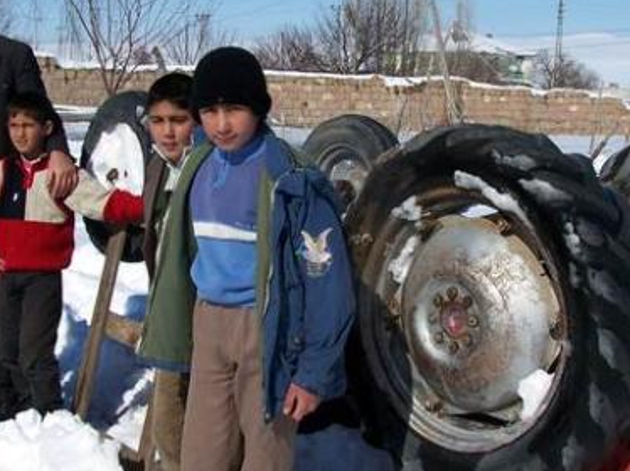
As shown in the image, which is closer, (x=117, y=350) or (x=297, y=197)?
(x=297, y=197)

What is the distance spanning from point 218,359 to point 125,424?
1441 millimetres

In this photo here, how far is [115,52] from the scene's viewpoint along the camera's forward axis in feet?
54.3

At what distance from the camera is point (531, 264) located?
3356 millimetres

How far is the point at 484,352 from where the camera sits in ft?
11.2

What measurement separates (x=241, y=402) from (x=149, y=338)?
1.34 feet

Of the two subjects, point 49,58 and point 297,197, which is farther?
point 49,58

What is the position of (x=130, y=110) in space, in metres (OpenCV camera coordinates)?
(-0.78, -0.53, 4.47)

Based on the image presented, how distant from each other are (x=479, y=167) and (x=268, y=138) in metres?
0.67

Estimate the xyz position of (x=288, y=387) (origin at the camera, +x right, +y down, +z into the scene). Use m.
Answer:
(-0.07, 0.43, 2.99)

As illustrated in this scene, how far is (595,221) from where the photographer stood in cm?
296

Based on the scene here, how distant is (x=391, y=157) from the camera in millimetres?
3502

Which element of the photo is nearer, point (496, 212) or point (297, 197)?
point (297, 197)

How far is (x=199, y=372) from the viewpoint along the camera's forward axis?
319 centimetres

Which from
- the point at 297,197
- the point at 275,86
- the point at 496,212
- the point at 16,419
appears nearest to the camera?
the point at 297,197

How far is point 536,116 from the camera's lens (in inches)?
1243

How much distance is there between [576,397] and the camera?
10.0ft

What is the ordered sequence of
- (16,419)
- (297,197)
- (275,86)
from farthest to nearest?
1. (275,86)
2. (16,419)
3. (297,197)

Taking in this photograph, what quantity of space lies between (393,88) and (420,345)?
24826 millimetres

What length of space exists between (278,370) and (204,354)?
298mm

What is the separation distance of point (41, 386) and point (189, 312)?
1.22 metres

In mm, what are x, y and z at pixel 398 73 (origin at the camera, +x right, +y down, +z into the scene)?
(2927, -5707, 36801)

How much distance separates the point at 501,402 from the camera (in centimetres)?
343
